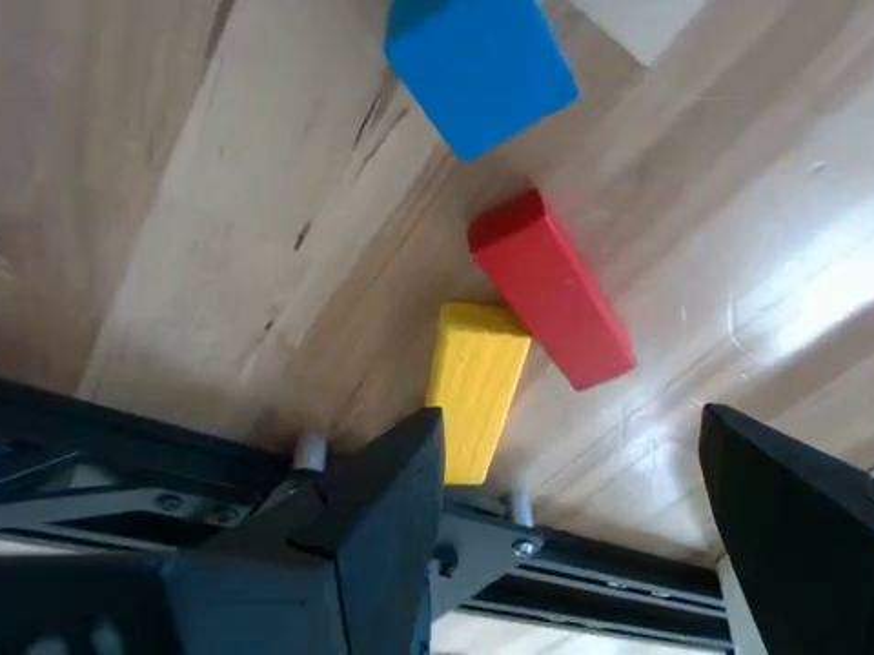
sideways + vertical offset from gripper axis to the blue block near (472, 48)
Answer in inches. Go 0.8 in to the left and 2.6 in up.
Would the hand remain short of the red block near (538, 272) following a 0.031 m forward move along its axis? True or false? true
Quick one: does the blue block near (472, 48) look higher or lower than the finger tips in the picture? The blue block near (472, 48) is higher in the picture.
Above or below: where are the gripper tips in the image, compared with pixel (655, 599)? The gripper tips appear above pixel (655, 599) in the image.
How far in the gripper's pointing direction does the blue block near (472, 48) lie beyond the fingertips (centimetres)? The blue block near (472, 48) is 2.9 cm ahead.
